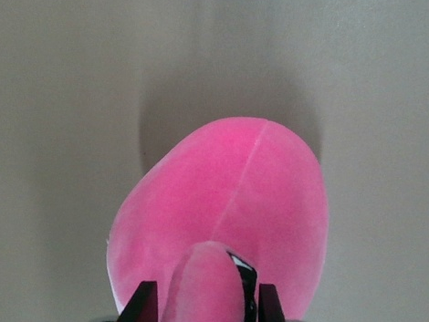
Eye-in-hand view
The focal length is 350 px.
Is the plain brown table at x=44, y=98 farther from the camera than the pink toy at x=236, y=207?
A: Yes
B: No
A
Is the camera closer to pixel x=31, y=198 than to pixel x=225, y=316?
A: No
B: Yes
A
Pixel x=323, y=234 and pixel x=14, y=46: which is further from the camera?
A: pixel x=14, y=46
B: pixel x=323, y=234
A
How far would I have to move to get from the pink toy at x=236, y=207 to pixel x=225, y=316 in a straight line?
A: 0.07 m
B: 0.04 m
A
the depth at pixel x=331, y=5?
A: 0.26 m
B: 0.51 m
C: 1.02 m
D: 0.13 m
A
For this photo, is pixel x=216, y=269 or pixel x=95, y=151 closer to the camera?
A: pixel x=95, y=151
B: pixel x=216, y=269
B
What is the direct line distance between pixel x=14, y=46 and pixel x=216, y=269?
A: 0.17 m
B: 0.10 m
C: 0.28 m
C
